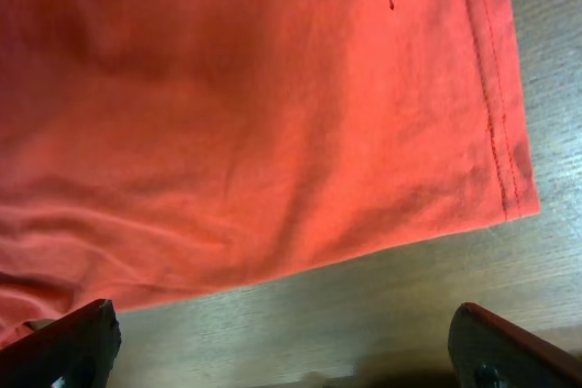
Given the gripper's current pointing direction, how far ahead of the fingertips is the whole T-shirt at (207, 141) (meters)? Return JSON. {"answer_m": 0.124}
In the wrist view, how should the gripper be shifted to sit in line with the whole T-shirt (meters)? Return JSON. Use signs: + is right and down. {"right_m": -0.044, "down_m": -0.012}
